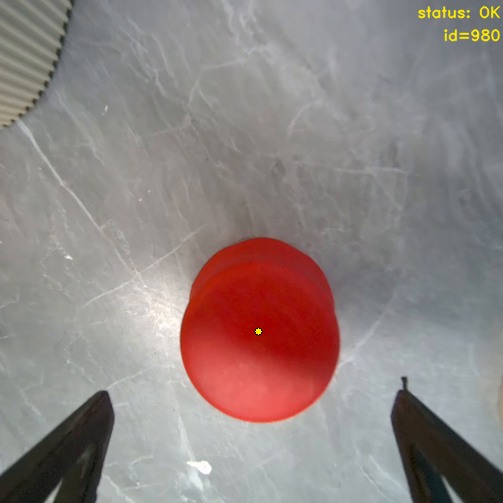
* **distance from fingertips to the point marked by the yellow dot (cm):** 2.4
